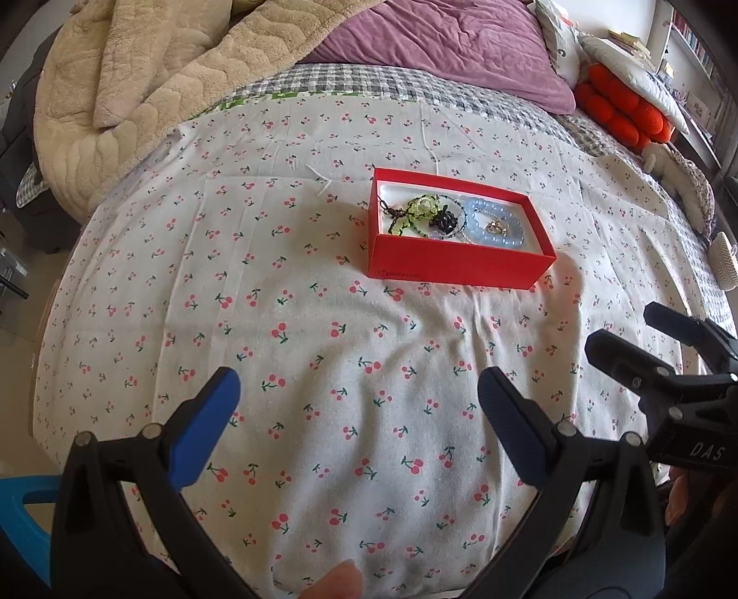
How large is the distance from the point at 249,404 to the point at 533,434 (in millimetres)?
191

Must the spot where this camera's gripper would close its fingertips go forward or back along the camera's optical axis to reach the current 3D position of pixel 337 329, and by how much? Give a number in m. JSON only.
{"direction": "forward", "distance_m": 0.095}

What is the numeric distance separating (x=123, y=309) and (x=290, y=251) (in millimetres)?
199

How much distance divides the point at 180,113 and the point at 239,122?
12.9 cm

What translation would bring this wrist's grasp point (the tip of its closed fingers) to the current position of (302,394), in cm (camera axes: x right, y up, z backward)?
(-4.0, -4.2, -6.7)

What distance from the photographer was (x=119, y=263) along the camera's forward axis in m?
0.255

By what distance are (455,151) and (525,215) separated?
0.174m

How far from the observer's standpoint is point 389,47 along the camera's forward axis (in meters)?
0.457

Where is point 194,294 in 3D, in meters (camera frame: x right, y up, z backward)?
(-0.153, -0.004, -0.237)

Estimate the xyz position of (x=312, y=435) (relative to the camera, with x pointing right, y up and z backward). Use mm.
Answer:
(-31, -103, -181)

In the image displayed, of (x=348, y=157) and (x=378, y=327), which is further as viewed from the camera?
(x=348, y=157)

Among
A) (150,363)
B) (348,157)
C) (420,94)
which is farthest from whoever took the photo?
(420,94)

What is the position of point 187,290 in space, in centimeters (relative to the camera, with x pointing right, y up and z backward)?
(-16.3, 0.0, -23.9)

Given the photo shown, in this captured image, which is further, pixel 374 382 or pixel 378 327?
pixel 378 327

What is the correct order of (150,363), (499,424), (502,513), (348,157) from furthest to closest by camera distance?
1. (348,157)
2. (150,363)
3. (502,513)
4. (499,424)

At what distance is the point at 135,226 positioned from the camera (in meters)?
0.278

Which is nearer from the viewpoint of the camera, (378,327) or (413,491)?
(413,491)

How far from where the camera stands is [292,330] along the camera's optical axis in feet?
0.729

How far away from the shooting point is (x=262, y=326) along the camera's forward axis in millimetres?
222

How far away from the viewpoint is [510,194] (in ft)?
0.873

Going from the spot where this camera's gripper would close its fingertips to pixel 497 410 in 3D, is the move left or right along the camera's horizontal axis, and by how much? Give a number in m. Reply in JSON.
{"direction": "right", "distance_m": 0.052}

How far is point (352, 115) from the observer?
370 millimetres

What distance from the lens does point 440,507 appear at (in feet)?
0.520

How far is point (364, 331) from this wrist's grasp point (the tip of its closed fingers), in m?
0.097

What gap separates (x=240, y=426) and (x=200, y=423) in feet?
0.435

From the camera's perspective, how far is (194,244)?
26.5cm

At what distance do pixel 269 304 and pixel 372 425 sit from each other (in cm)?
12.8
